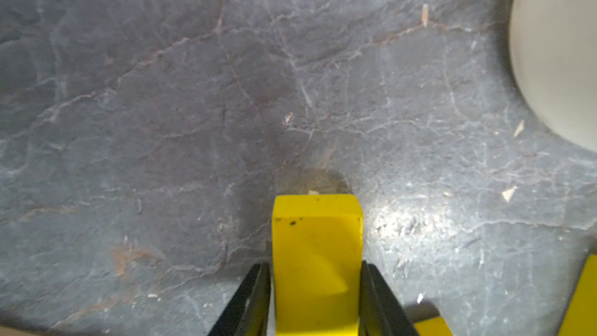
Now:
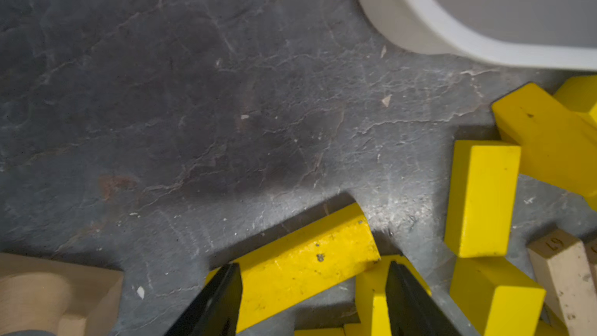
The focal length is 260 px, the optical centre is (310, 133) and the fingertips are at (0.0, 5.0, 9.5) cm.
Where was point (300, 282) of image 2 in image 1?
out of view
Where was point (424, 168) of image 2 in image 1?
[538, 284]
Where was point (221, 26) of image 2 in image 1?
[299, 70]
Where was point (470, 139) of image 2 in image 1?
out of view
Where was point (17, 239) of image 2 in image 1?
[4, 309]
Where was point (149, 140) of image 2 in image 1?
[182, 209]
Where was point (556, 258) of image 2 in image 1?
out of view
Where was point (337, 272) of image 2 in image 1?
out of view
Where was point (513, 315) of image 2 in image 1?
out of view
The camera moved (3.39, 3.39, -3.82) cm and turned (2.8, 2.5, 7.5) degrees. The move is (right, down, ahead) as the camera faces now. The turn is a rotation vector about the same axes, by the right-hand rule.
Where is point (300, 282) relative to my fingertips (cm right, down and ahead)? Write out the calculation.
Same point in image 1: out of view, so can't triangulate
Depth by eye ~ 13.7 cm
Right of the camera ~ -0.5 cm
Down from the camera ~ 7.4 cm
Offset = (right, down, depth) - fingertips = (-0.5, 7.4, 13.7) - (0.0, 5.0, 9.5) = (-0.5, 2.4, 4.2) cm
Between the fingers? no
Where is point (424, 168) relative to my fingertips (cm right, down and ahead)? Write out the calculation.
Same point in image 1: (538, 284)
Lens distortion: small
Without the rotation = (538, 284) rotated by (-2.8, -2.5, -7.5) degrees = (542, 265)
Disparity in x = 542 - 424 = 118 px
Pixels from centre = 542 - 310 = 232 px
Depth = (focal length * move right - pixels from centre * move ahead) / disparity = (260 * 3.39 - 232 * (-3.82)) / 118 = (881.4 - (-886.24)) / 118 = 1767.64 / 118 = 15.0 cm
Right of the camera = (x - centre x) * depth / focal length = (424 - 310) * 15.0 / 260 = 6.6 cm
Down from the camera = (y - centre y) * depth / focal length = (168 - 133) * 15.0 / 260 = 2.0 cm
Offset = (right, down, depth) - fingertips = (6.6, 2.0, 15.0) - (0.0, 5.0, 9.5) = (6.6, -3.0, 5.5) cm
Between the fingers? no
